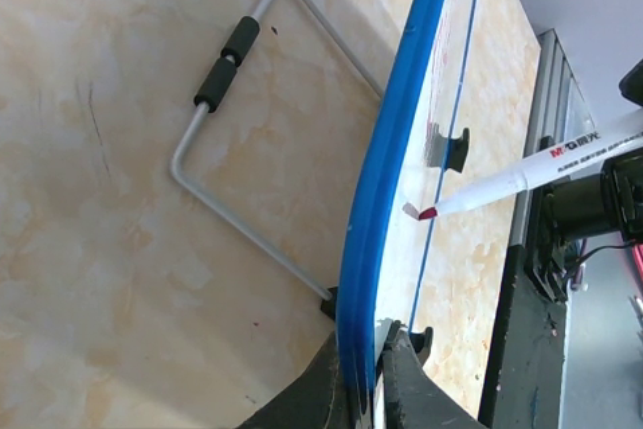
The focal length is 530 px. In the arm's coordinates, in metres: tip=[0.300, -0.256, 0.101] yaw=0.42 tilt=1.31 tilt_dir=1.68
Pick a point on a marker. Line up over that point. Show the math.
Marker: pixel (628, 133)
Going straight down, the gripper lands at: (194, 369)
Error right in the picture: about 0.045 m
Error up in the picture: about 0.062 m
Picture right, in the arm's axes = (cos(yaw), sin(yaw)) = (cos(0.42), sin(0.42)) = (0.913, 0.408)
Picture up, in the arm's axes = (-sin(yaw), cos(yaw)) = (-0.408, 0.913)
Move = error right * picture right + error up * picture up = 0.045 * (0.913, 0.408) + 0.062 * (-0.408, 0.913) = (0.016, 0.075) m
Target = tip + move = (0.300, -0.256) + (0.016, 0.075) = (0.316, -0.181) m
Length of the move = sqrt(0.016^2 + 0.075^2) = 0.077 m
Lined up to begin with (within 0.02 m)? 0.077 >= 0.02, so no
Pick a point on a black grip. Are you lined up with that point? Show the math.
Black grip: pixel (243, 36)
Going straight down, the gripper lands at: (194, 369)
Error right in the picture: about 0.003 m
Error up in the picture: about 0.156 m
Picture right, in the arm's axes = (cos(yaw), sin(yaw)) = (cos(0.42), sin(0.42)) = (0.913, 0.408)
Picture up, in the arm's axes = (-sin(yaw), cos(yaw)) = (-0.408, 0.913)
Move = error right * picture right + error up * picture up = 0.003 * (0.913, 0.408) + 0.156 * (-0.408, 0.913) = (-0.061, 0.144) m
Target = tip + move = (0.300, -0.256) + (-0.061, 0.144) = (0.239, -0.112) m
Length of the move = sqrt((-0.061)^2 + 0.144^2) = 0.156 m
Lined up (within 0.02 m)? 0.156 >= 0.02, so no
